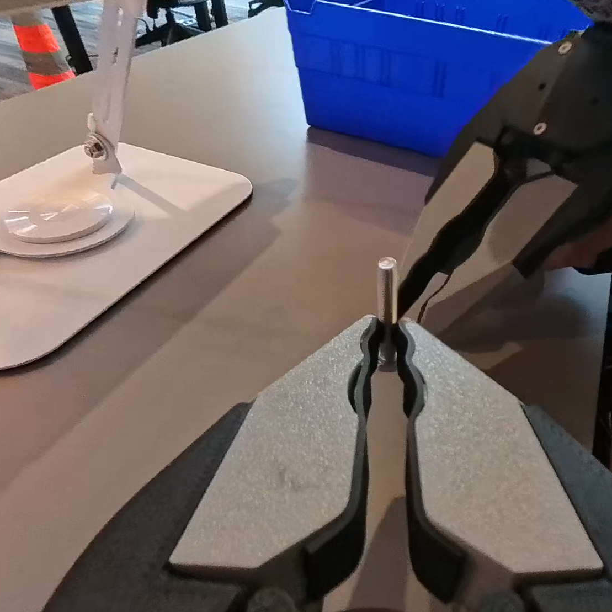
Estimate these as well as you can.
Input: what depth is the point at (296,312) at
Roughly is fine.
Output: Close to 0.27 m.
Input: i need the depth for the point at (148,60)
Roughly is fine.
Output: About 0.62 m.
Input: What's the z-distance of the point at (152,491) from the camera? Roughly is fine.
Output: Its depth is about 0.08 m.
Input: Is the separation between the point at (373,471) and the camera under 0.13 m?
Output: no
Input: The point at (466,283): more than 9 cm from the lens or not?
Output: yes
